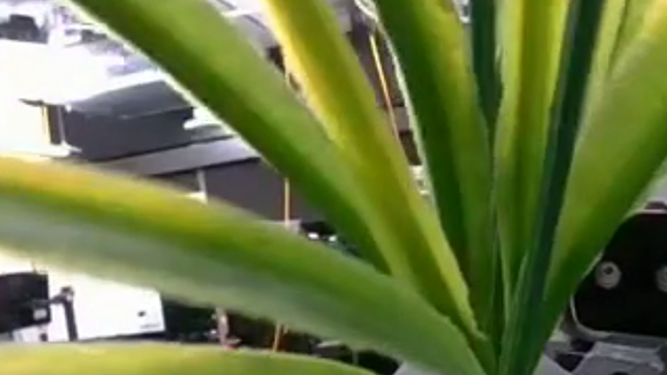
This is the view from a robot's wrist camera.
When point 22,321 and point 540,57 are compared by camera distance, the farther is point 22,321.
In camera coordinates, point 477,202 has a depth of 0.09 meters.
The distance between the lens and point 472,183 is 0.09 meters.
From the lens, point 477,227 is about 0.09 meters away.
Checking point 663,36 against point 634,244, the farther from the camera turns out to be point 634,244.
